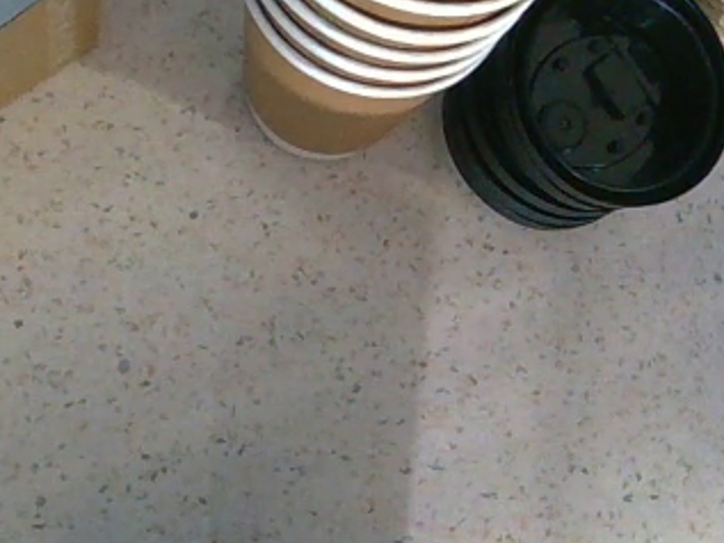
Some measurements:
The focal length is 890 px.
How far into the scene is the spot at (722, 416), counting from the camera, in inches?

15.0

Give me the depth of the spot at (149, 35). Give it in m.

0.353

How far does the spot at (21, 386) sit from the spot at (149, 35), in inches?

5.8

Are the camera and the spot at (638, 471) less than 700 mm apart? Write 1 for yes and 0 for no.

1

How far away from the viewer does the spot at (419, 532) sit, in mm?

331

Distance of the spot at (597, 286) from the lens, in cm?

38.1

